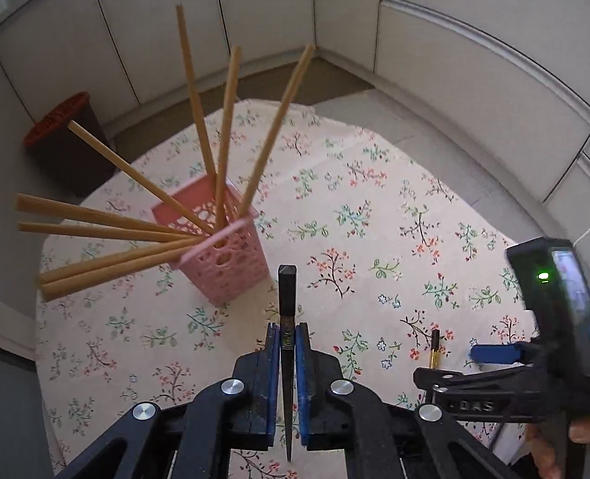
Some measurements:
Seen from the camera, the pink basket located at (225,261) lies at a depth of 24 cm.
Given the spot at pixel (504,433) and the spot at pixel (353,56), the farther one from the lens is the spot at pixel (353,56).
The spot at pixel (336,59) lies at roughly 109 cm from the camera.
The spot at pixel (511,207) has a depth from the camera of 66 cm.
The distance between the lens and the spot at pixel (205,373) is 24 cm.
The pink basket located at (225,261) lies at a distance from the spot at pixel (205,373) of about 11 cm.
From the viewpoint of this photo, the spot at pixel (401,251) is 30 cm away.
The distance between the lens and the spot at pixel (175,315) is 28 cm.
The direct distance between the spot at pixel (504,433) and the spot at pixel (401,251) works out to 24 cm.
